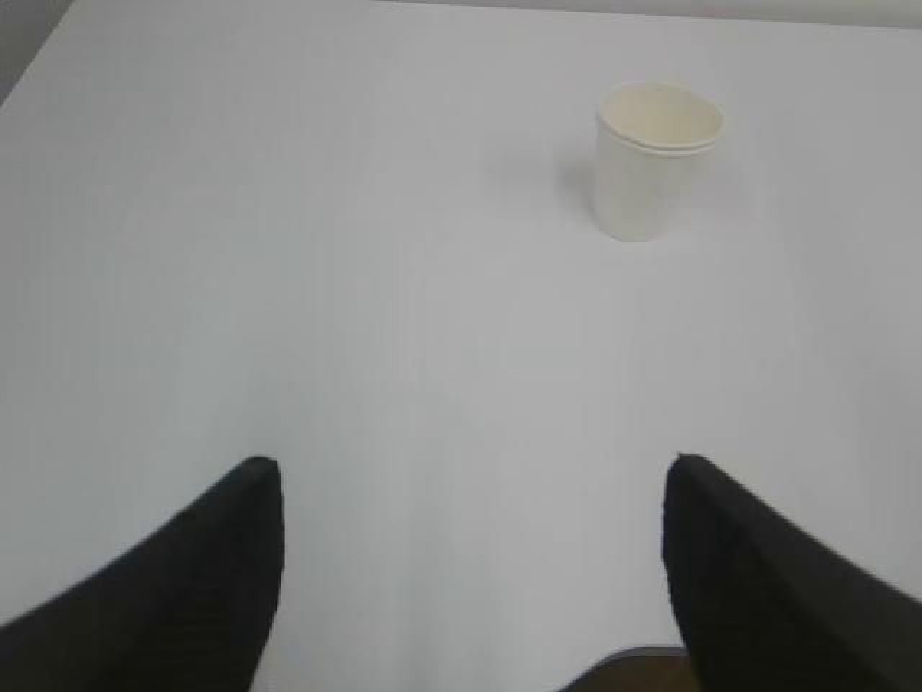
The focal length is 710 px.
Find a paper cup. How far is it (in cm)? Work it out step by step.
Location: (657, 129)
Edges: (598, 133), (689, 184)
Span in pixels = √((689 - 598)² + (184 - 133)²) = 104 px
Actual span ≈ 6.5 cm
Distance = focal length · actual span / span in pixels = 710 · 6.5 / 104 = 44.4 cm
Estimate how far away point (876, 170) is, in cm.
54.1
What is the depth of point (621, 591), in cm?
33.5
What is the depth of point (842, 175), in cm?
53.6
